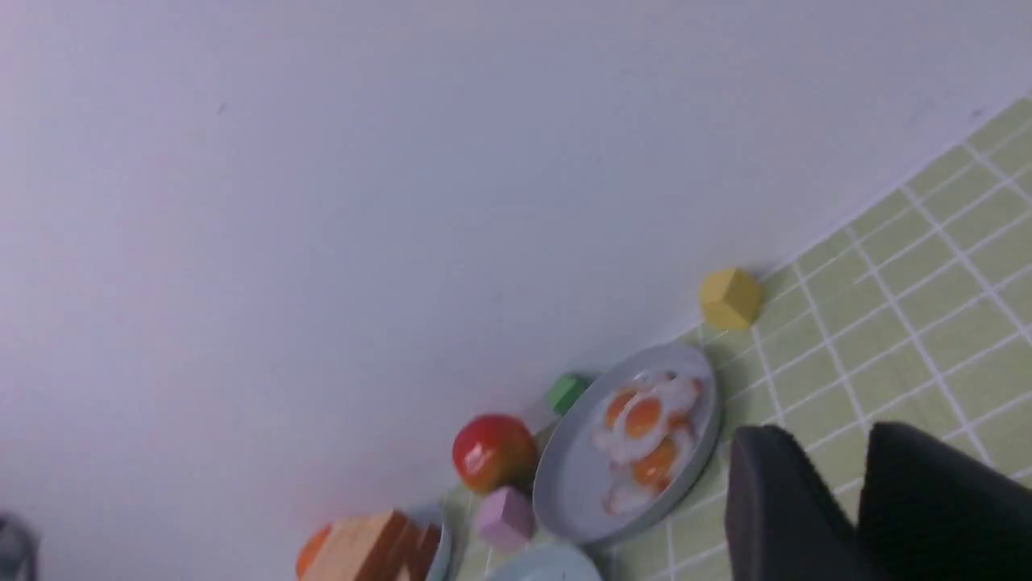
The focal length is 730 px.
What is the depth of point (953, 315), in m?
0.41
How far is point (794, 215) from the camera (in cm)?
57.1
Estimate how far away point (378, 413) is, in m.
0.73
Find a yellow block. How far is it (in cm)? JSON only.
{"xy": [732, 291], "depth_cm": 55.8}
